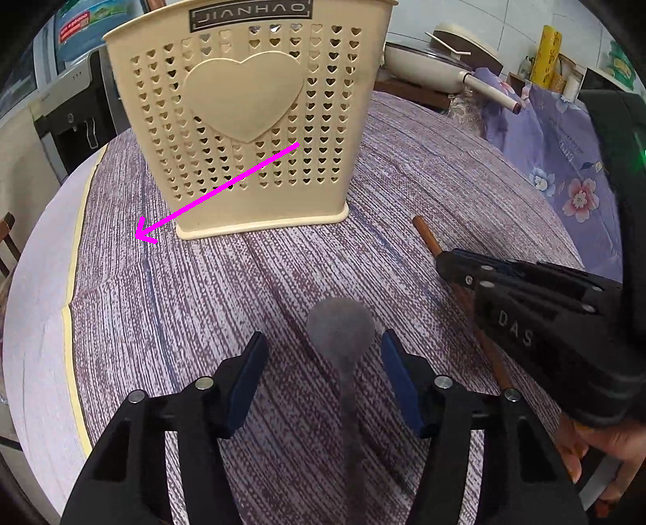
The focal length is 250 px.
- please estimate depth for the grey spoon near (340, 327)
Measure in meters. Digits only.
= 0.132
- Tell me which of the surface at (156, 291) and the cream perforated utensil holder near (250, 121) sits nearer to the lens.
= cream perforated utensil holder near (250, 121)
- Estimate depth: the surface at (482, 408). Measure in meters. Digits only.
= 0.060
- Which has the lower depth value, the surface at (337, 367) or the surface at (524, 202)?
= surface at (337, 367)
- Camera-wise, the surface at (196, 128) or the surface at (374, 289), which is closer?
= surface at (196, 128)
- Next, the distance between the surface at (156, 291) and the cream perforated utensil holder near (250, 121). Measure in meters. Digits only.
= 0.118
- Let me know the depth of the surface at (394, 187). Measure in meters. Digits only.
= 0.211
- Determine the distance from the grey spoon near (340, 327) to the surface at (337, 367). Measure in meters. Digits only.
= 0.023
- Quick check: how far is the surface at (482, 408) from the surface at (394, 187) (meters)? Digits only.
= 0.194
